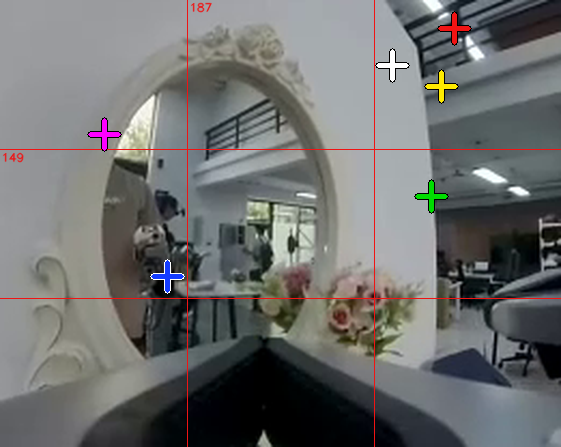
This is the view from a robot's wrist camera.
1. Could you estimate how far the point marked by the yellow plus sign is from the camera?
105.5 in.
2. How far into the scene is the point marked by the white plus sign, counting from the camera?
39.6 in.
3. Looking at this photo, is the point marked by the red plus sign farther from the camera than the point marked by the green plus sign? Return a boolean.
True
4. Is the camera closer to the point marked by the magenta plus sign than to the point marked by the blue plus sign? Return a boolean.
True
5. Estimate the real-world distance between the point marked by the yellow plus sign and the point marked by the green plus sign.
84.5 in.
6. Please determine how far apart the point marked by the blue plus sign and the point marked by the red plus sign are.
145.3 in.
